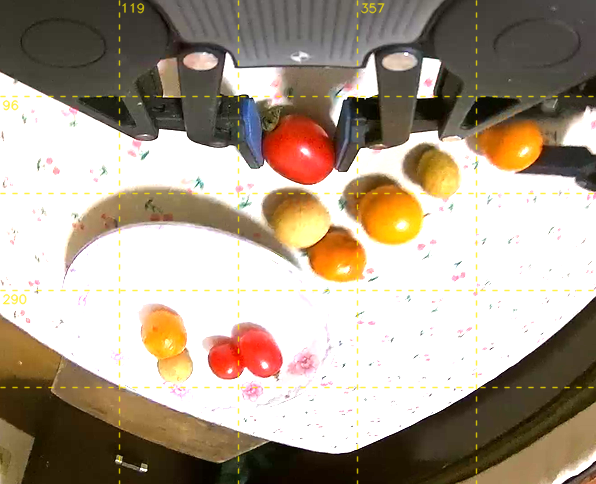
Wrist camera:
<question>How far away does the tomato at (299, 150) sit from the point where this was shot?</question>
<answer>13.1cm</answer>
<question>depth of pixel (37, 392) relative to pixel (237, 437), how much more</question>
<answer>41.9cm</answer>
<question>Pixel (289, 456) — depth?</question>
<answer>64.6cm</answer>
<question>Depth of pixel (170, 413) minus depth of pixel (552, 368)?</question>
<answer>6.4cm</answer>
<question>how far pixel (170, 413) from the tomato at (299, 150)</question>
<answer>35.8cm</answer>
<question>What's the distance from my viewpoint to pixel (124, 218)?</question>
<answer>19.1cm</answer>
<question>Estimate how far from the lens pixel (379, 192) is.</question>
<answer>17.3cm</answer>
